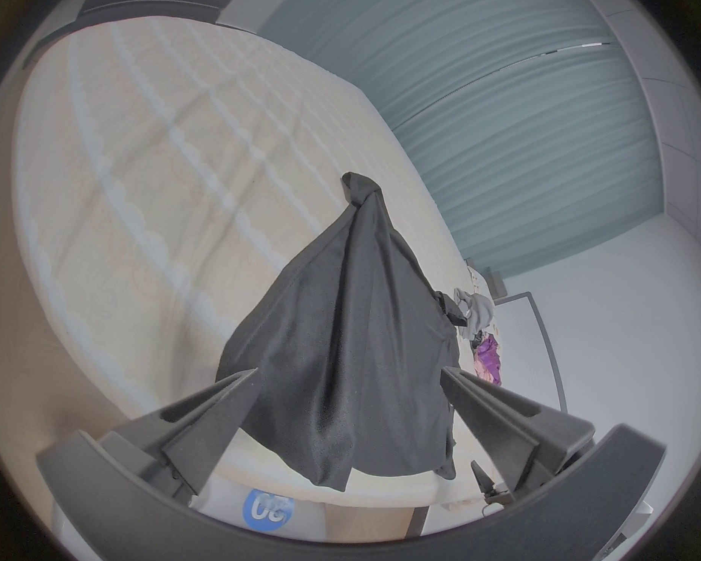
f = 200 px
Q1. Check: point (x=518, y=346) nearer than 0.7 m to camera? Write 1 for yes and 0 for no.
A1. 0

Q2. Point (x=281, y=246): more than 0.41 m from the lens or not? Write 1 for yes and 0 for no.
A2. 0

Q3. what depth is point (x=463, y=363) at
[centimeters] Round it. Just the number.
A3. 56

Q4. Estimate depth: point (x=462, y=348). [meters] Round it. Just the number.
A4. 0.59

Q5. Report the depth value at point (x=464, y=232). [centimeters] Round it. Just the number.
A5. 156

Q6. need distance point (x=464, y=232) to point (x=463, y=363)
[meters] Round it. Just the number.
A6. 1.37

